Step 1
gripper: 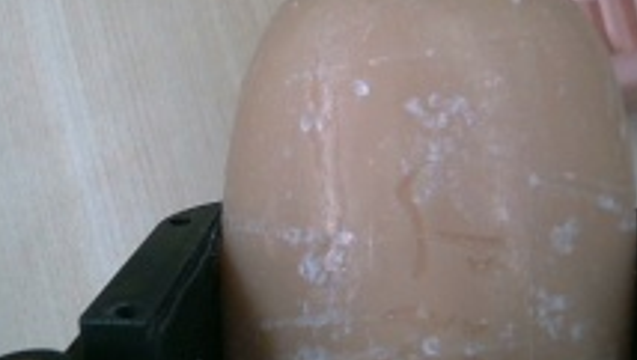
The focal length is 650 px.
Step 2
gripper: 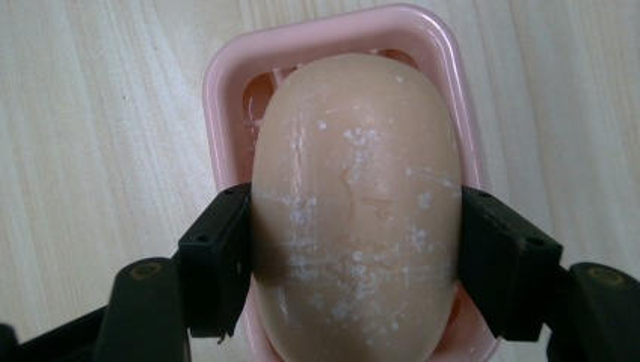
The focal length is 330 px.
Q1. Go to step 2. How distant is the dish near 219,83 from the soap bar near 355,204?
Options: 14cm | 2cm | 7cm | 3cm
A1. 7cm

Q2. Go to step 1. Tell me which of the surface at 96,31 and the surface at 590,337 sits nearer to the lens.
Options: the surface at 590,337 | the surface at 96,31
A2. the surface at 590,337

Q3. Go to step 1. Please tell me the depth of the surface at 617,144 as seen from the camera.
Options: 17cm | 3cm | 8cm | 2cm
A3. 8cm

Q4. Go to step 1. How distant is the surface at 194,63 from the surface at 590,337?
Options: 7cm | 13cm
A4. 13cm

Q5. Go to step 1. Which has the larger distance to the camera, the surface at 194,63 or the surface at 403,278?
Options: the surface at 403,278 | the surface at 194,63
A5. the surface at 194,63

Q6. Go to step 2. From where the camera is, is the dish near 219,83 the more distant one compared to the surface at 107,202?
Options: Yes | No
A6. No

